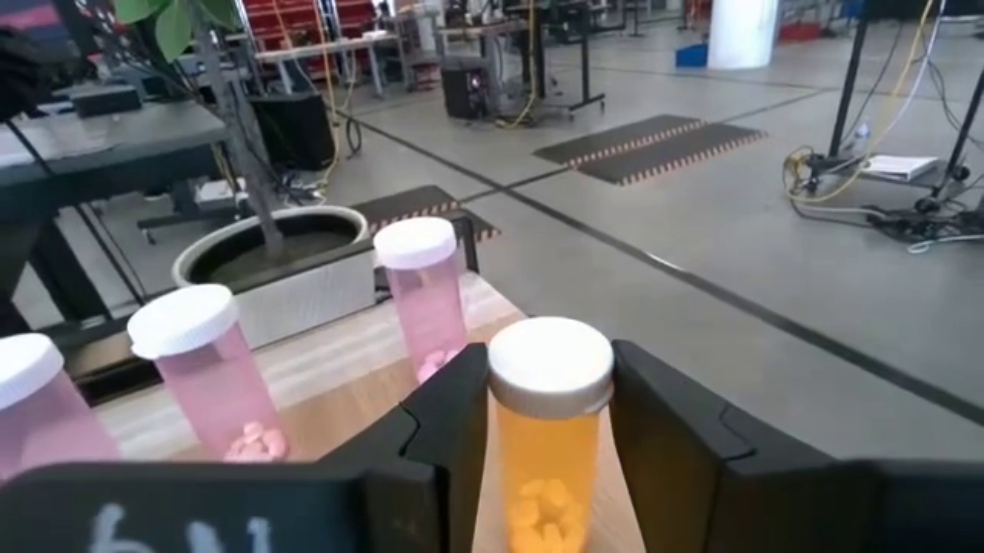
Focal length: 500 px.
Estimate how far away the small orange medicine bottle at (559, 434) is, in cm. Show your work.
Physical size ≈ 2.0 cm
Edges: (498, 434), (597, 434)
Apparent size = 597 - 498 = 99 px
Distance from the camera = focal length * physical size / apparent size = 500 * 2.0 / 99 = 10.1 cm
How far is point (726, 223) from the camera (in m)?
2.333
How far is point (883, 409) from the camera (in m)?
1.315
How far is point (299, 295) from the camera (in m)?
0.255
